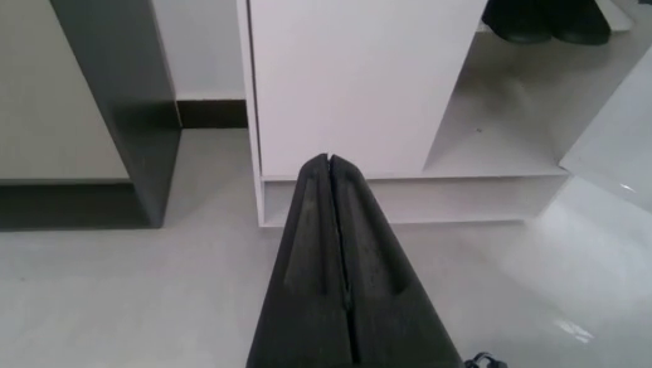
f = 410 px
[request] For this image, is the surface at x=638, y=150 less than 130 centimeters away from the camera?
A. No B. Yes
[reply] B.
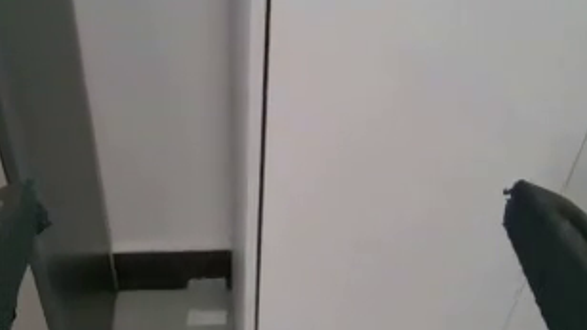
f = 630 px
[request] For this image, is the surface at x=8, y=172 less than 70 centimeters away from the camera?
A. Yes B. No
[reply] A.
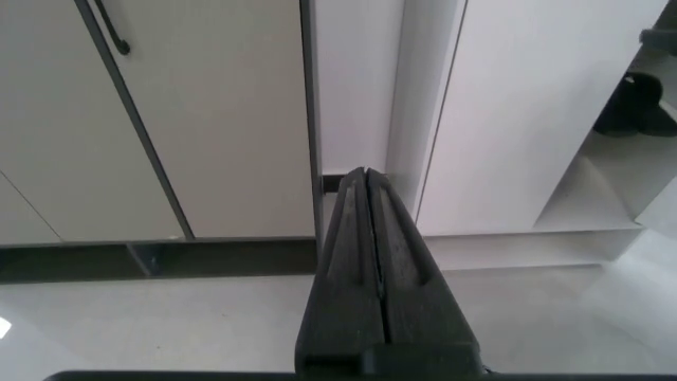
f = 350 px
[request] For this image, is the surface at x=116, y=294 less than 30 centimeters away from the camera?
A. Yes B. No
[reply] B.
